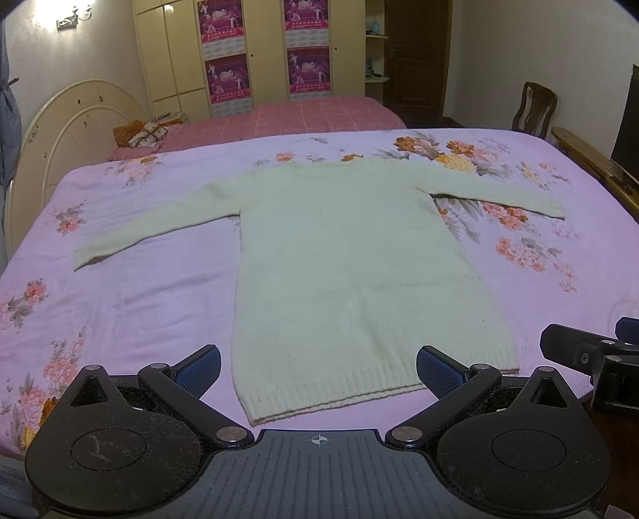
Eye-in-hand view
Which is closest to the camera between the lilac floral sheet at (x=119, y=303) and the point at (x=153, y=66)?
lilac floral sheet at (x=119, y=303)

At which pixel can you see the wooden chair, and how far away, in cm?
(x=535, y=106), 184.4 cm

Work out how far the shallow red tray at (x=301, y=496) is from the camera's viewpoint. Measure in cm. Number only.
No shallow red tray in this image.

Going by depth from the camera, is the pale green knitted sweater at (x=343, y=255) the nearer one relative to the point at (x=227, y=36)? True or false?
True.

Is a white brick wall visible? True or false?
False.

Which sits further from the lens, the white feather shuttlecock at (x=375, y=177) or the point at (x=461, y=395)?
White feather shuttlecock not found.

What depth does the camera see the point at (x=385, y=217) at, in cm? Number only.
55.9

